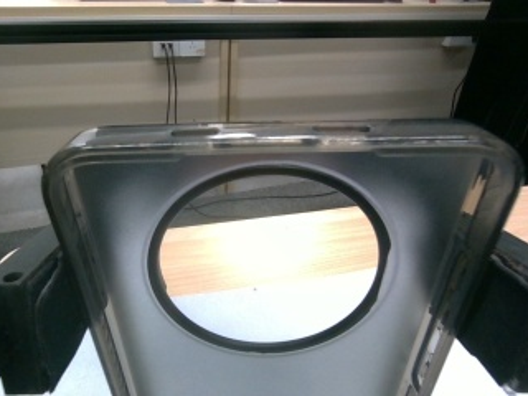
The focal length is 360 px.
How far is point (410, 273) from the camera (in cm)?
7.1
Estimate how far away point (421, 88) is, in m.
1.506
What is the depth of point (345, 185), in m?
0.065
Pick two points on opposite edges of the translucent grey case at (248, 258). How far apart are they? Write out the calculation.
Real size ≈ 7.8 cm
Endpoints: (70, 258), (484, 258)
Size in the image = 484 - 70 = 414 px
